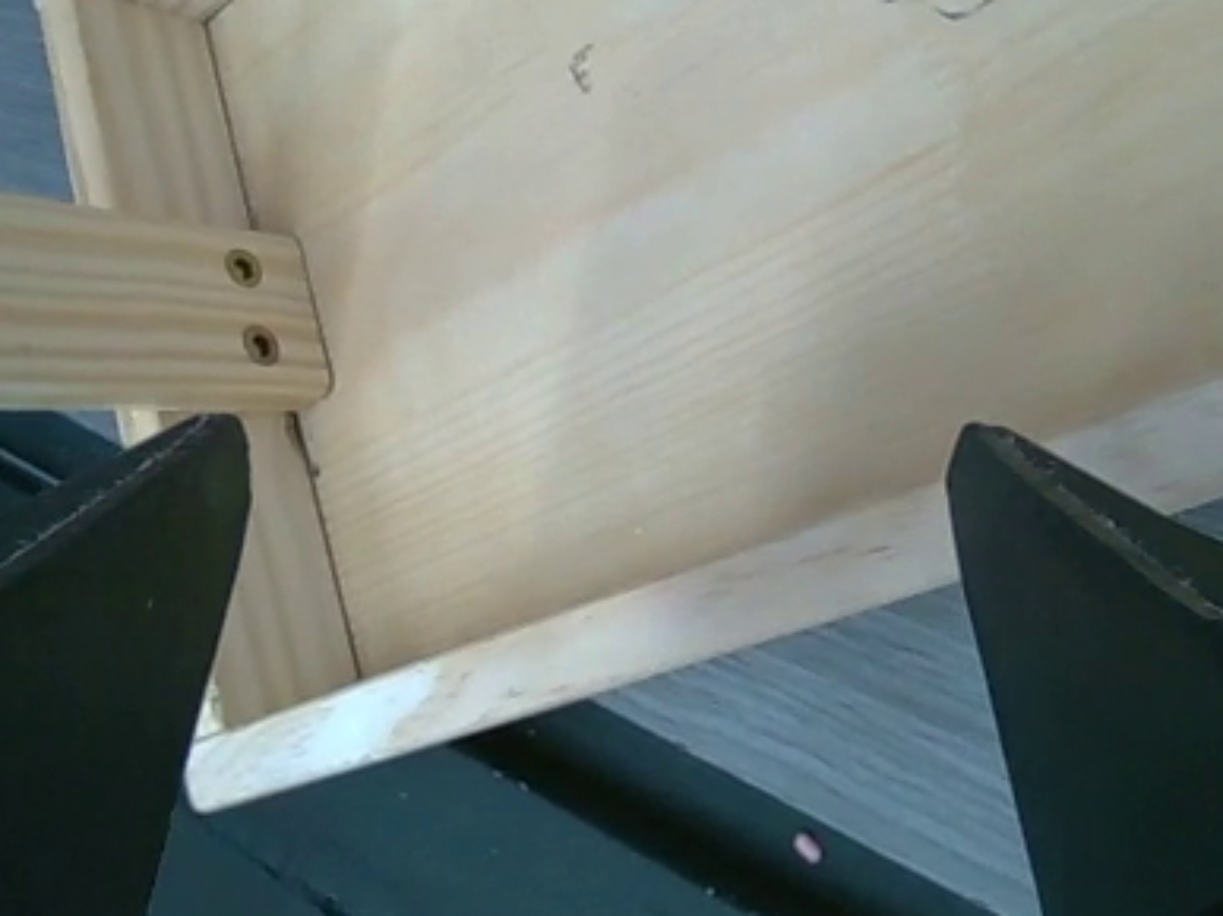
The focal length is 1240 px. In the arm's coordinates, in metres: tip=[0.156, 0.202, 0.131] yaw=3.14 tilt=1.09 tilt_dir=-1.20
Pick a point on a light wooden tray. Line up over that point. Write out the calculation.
Light wooden tray: at (788, 14)
Going straight down, the gripper lands at: (938, 444)
Gap right in the image ≈ -0.031 m
Gap up in the image ≈ 0.091 m
Image right, in the arm's axes = (cos(yaw), sin(yaw)) = (cos(3.14), sin(3.14)) = (-1.000, 0.002)
Image up, in the arm's axes = (-sin(yaw), cos(yaw)) = (-0.002, -1.000)
Move = gap right × image right + gap up × image up = -0.031 × (-1.000, 0.002) + 0.091 × (-0.002, -1.000) = (0.031, -0.091) m
Goal = tip + move = (0.156, 0.202) + (0.031, -0.091) = (0.187, 0.111) m
Distance to move = √(0.031² + (-0.091)²) = 0.096 m
Lined up to begin with (within 0.02 m)? 0.096 ≥ 0.02, so no
